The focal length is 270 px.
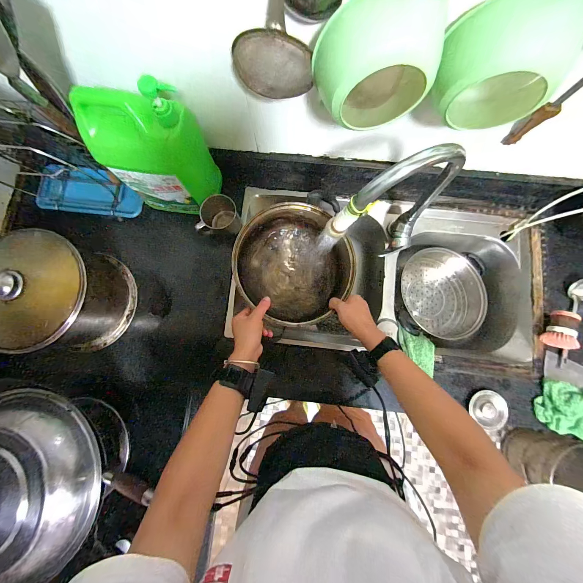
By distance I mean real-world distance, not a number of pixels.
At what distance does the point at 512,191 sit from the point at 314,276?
1.736 ft

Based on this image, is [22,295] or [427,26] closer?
[427,26]

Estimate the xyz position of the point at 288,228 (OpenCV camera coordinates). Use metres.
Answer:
(-0.007, -0.155, 0.649)

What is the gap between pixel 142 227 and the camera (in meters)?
0.686

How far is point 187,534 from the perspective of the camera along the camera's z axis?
32.5 cm

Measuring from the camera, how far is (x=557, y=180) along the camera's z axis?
24.29 inches

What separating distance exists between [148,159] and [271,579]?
60.2 centimetres

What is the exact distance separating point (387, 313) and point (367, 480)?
37.6cm

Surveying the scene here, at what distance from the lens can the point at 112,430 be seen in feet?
1.885

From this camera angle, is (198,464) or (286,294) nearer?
(198,464)

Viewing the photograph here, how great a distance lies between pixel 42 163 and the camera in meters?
0.641

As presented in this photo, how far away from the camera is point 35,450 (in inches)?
16.76

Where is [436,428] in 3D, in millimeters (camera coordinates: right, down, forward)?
(200, 189, 367)

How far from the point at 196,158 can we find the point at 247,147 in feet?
0.461

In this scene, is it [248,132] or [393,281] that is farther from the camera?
[393,281]

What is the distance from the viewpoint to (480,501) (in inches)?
11.83

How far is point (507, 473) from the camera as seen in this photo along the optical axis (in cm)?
30.2

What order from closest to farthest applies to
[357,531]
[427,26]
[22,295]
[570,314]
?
[357,531], [427,26], [22,295], [570,314]

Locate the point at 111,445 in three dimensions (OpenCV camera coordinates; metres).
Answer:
(-0.388, 0.332, 0.571)

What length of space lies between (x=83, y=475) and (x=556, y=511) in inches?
24.84

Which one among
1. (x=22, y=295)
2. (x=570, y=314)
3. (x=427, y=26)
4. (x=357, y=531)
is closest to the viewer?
(x=357, y=531)

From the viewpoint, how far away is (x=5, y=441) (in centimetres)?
43.2

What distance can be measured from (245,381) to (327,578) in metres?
0.255
